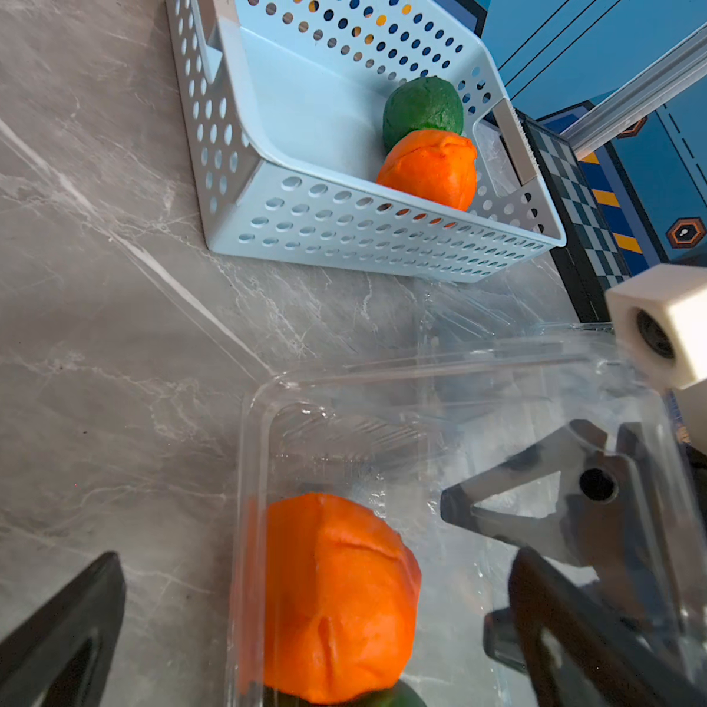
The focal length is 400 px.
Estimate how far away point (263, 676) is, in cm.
14.6
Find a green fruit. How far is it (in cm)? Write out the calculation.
Pixel: (425, 104)
Edge pixels: (383, 119), (461, 100)
Size in pixels = sqrt((461 - 383)^2 + (119 - 100)^2) = 80 px
Actual size: about 6.5 cm
Distance = focal length * actual size / size in pixels = 400 * 6.5 / 80 = 32.5 cm
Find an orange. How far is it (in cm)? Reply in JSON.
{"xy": [342, 570], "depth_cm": 14.2}
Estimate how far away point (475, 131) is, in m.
0.388
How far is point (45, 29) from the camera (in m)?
0.205
